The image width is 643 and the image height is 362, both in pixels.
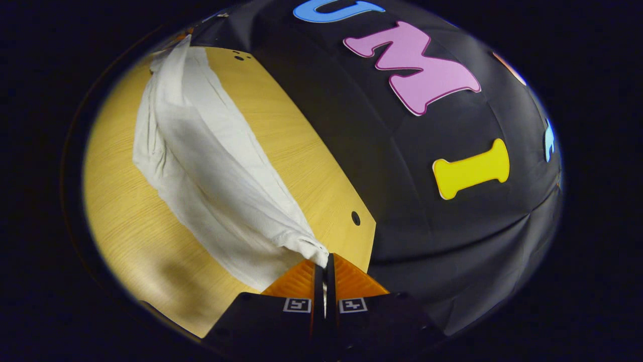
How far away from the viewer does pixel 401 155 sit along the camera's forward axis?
0.48 m

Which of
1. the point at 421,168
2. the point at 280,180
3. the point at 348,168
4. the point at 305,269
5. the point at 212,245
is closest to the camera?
the point at 305,269

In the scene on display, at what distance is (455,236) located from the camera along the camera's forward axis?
0.47 meters

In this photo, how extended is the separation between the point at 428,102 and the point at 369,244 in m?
0.57

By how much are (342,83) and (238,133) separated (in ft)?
1.31

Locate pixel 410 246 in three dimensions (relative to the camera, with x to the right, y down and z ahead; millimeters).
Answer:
(392, 312, 599)

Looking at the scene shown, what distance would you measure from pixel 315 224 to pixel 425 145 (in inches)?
16.51

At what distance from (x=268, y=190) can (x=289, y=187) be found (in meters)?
0.07

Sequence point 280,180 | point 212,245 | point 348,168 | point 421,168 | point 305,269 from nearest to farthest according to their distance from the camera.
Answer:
1. point 305,269
2. point 212,245
3. point 280,180
4. point 421,168
5. point 348,168

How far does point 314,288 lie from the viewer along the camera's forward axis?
8.0 centimetres

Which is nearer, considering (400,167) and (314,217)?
(314,217)

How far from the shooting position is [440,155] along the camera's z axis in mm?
401

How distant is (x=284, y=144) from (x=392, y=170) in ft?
1.21

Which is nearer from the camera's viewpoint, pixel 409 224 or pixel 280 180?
pixel 280 180

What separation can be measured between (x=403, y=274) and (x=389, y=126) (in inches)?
26.67

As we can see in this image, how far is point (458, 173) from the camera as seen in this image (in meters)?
0.38

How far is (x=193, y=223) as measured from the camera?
150 mm

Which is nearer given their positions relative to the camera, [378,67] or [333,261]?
[333,261]

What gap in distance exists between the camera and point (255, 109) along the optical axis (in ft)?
1.23

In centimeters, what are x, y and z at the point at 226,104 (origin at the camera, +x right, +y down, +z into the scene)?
(-22.6, -21.5, 28.5)

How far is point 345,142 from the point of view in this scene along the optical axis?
56.6 cm

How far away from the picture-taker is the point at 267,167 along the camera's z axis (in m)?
0.31

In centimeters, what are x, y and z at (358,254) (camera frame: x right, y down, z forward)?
(10.6, 23.4, 43.2)
